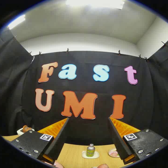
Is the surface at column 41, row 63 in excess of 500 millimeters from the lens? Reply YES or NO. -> YES
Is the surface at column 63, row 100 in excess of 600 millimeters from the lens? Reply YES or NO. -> YES
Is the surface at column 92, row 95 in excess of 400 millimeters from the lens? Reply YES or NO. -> YES
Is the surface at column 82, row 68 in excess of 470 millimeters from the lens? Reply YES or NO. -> YES
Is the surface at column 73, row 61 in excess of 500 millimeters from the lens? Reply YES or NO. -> YES
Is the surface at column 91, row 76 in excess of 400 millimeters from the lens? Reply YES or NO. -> YES
